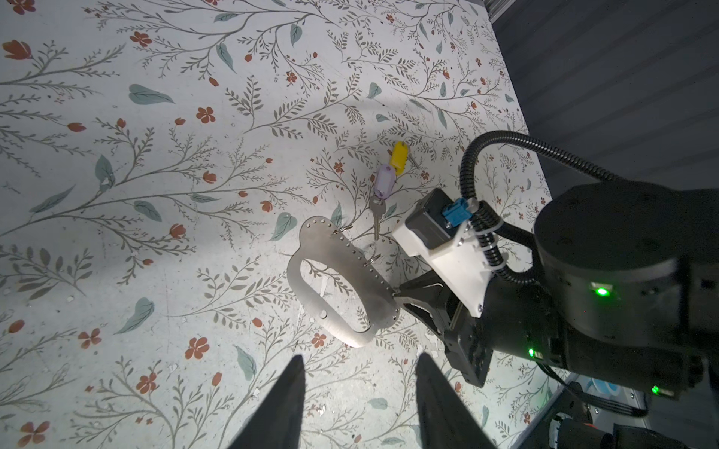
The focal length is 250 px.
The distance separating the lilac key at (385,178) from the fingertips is 25.9 cm.
